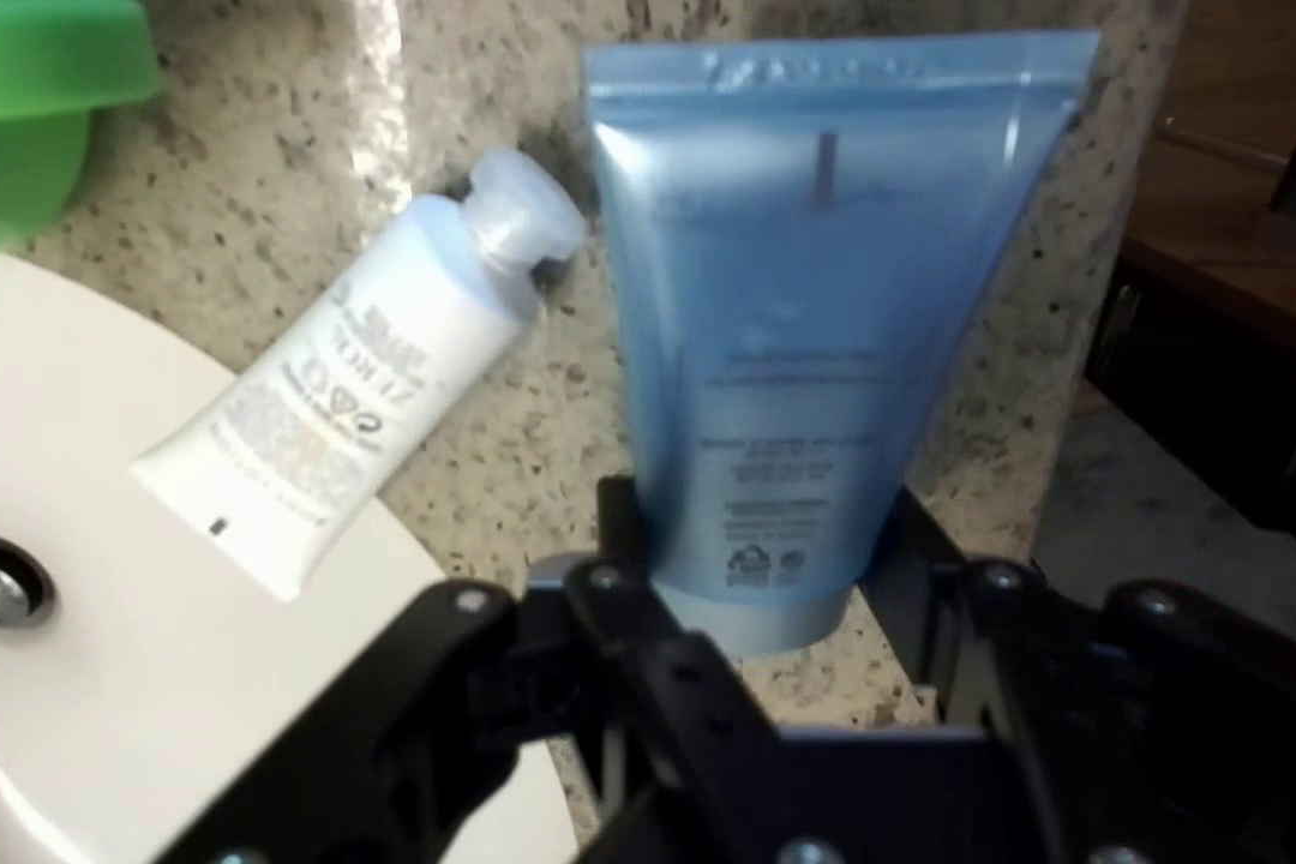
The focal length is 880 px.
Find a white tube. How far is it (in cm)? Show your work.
Pixel: (277, 460)
Opposite edges: (314, 304), (443, 413)
Size in the image = √((443 − 314)² + (413 − 304)²) = 169 px
True size ≈ 3.1 cm
Depth = focal length × true size ÷ size in the image = 880 × 3.1 ÷ 169 = 16.1 cm
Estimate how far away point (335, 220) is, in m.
0.178
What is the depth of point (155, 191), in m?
0.179
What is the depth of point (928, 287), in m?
0.119
